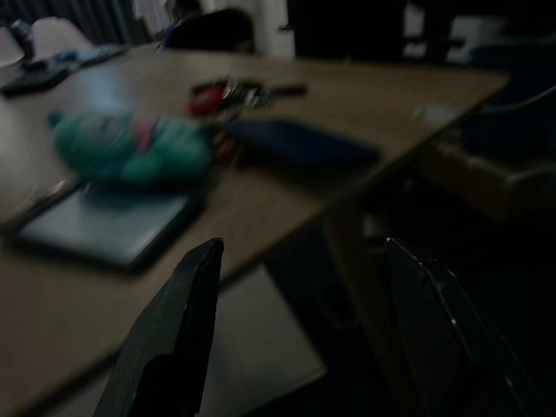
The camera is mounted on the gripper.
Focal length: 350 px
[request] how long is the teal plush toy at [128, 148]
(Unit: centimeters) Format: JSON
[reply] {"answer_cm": 9.3}
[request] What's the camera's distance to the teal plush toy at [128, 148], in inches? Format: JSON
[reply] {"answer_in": 8.5}
